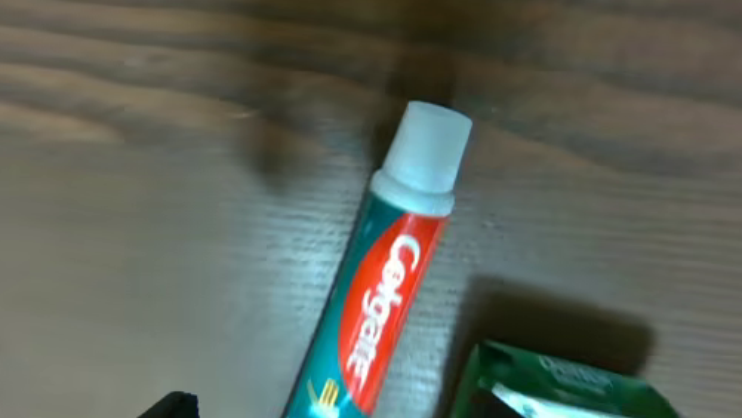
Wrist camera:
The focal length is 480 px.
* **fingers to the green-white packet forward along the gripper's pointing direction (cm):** 2.3
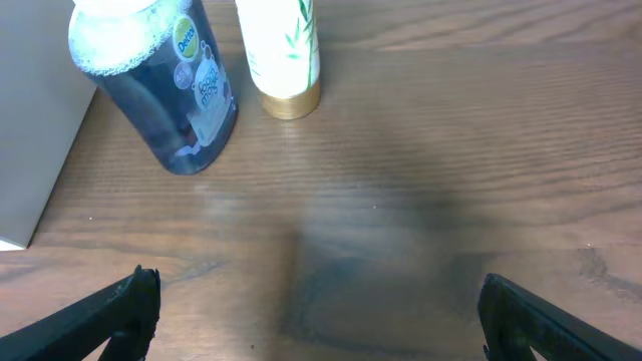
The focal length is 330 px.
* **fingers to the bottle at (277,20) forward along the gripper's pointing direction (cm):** 12.5
